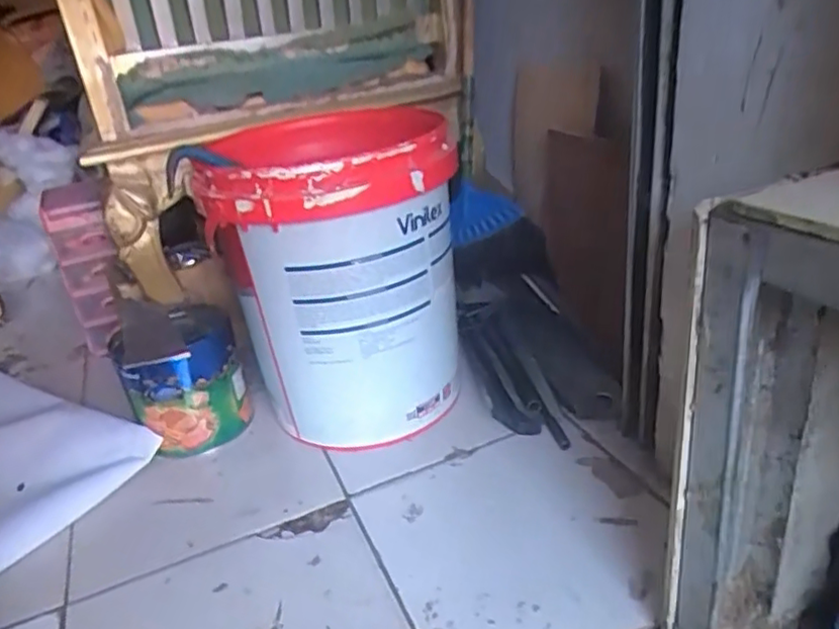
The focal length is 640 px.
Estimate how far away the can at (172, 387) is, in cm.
86.6
